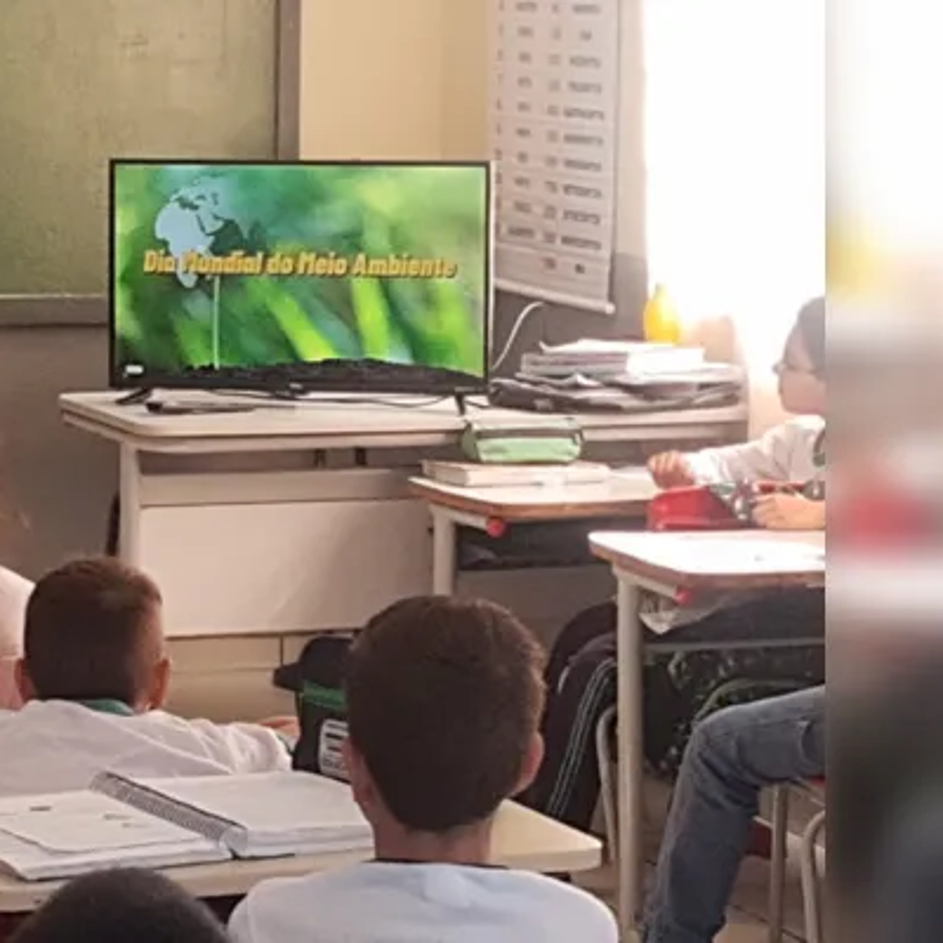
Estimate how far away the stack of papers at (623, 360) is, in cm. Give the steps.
Endpoints: (520, 359), (704, 353)
Real size ~ 37.2 cm
Apparent size = sqrt((704 - 520)**2 + (359 - 353)**2) = 184 px
Focal length ~ 2550 px
Distance = focal length * real size / apparent size = 2550 * 37.2 / 184 = 515.5 cm
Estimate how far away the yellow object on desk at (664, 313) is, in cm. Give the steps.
Endpoints: (662, 282), (662, 343)
Real size ~ 12.6 cm
Apparent size = 343 - 282 = 61 px
Distance = focal length * real size / apparent size = 2550 * 12.6 / 61 = 526.7 cm
